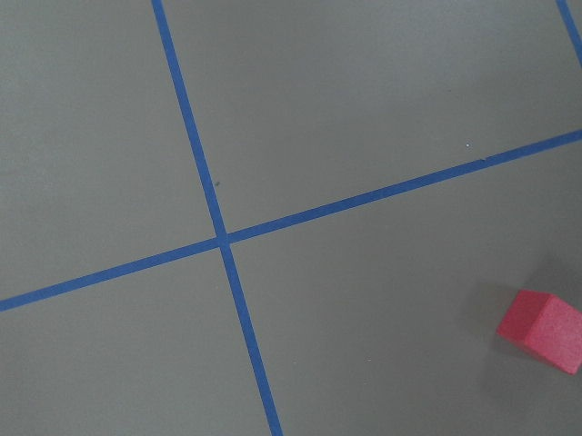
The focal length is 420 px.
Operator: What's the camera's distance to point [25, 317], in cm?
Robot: 39.9
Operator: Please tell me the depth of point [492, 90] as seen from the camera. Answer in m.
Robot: 0.423
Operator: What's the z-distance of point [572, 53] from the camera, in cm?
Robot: 42.8
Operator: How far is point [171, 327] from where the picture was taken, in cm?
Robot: 39.9
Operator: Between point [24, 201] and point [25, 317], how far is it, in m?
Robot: 0.112
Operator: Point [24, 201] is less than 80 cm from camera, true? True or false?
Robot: True.
